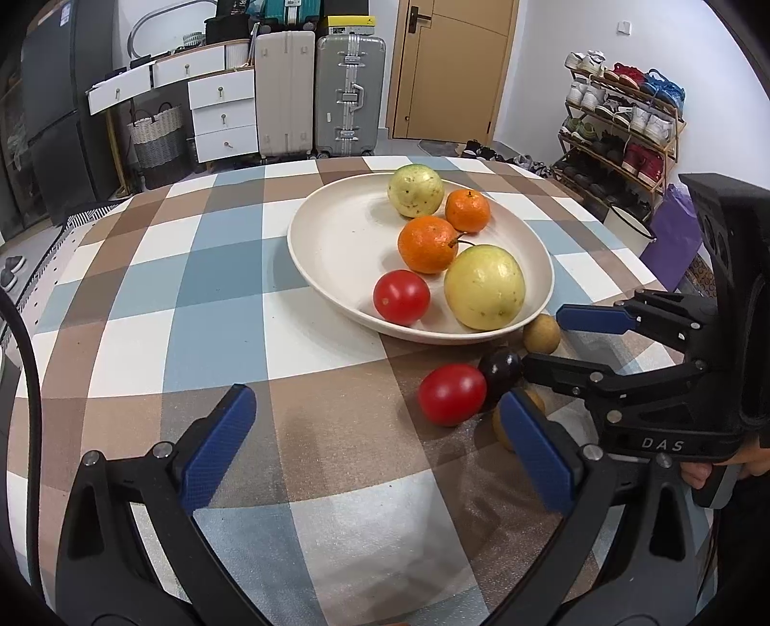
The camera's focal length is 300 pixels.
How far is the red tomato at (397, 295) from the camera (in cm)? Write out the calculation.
True size ≈ 3.0 cm
Edge pixels: (376, 284), (426, 310)
Apparent size = √((426 - 376)² + (310 - 284)²) = 56 px
Depth = focal length × true size / apparent size = 300 × 3.0 / 56 = 16.1 cm
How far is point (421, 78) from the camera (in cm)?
160.9
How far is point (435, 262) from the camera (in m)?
0.185
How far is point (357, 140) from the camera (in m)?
1.413
